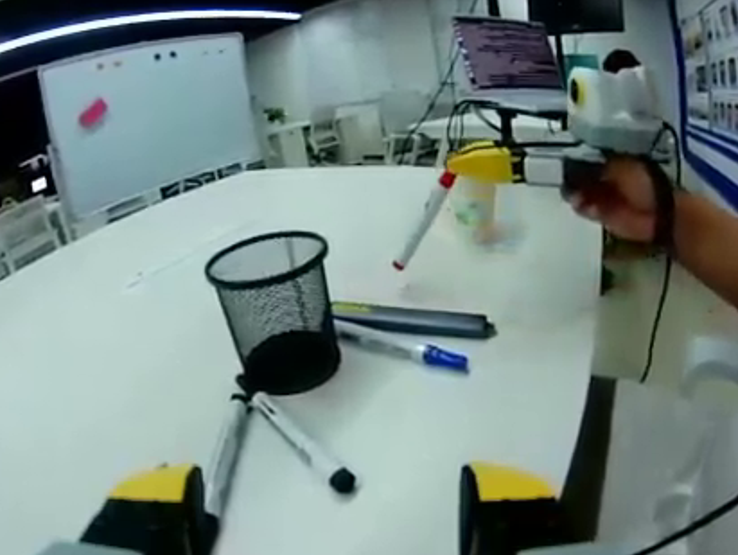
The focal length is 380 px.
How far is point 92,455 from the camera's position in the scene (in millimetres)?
207

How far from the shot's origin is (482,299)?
35.8cm

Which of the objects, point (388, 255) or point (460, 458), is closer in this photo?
point (460, 458)

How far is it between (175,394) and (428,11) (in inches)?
212.96

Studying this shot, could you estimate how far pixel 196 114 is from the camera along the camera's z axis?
1.302m

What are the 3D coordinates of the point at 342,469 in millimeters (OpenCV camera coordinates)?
(-13, 105, 189)

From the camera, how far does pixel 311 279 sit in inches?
9.54

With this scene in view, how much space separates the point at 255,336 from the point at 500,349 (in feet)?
0.616

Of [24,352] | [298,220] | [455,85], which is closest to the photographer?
[24,352]

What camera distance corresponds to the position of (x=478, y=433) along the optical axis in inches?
8.54

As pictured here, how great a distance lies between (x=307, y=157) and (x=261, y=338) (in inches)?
183.59

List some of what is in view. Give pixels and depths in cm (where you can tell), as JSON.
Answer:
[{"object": "blue-capped marker", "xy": [404, 349], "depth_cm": 29.0}, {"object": "white table", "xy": [67, 388], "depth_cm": 27.7}, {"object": "black mesh pen holder", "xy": [272, 309]}]

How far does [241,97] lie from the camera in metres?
1.448

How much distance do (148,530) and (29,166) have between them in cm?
711.6

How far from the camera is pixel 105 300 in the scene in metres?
0.452

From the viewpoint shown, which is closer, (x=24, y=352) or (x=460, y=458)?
(x=460, y=458)

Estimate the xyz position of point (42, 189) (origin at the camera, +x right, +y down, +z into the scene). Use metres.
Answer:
(-5.391, -1.539, 4.418)

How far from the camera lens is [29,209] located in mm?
2099
